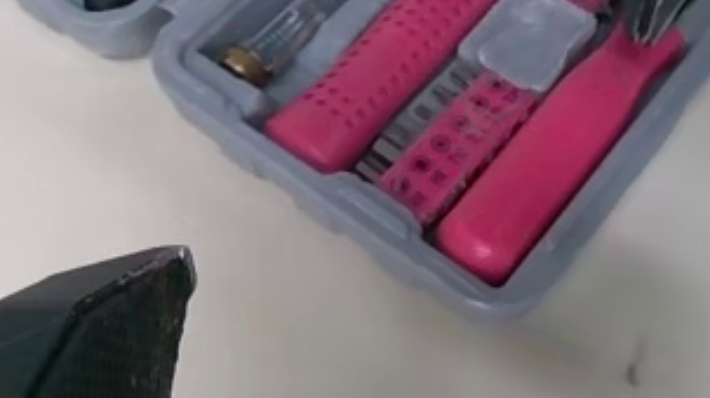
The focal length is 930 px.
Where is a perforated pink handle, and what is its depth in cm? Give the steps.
Pixel: (403, 34)
Edge pixels: (381, 10), (439, 69)
Size in the image = √((439 - 381)² + (69 - 10)²) = 83 px
Real size ≈ 2.3 cm
Depth = focal length · real size / size in the image = 930 · 2.3 / 83 = 25.8 cm
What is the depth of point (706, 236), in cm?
25.0
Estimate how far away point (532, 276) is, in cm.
22.2
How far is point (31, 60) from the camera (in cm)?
25.2
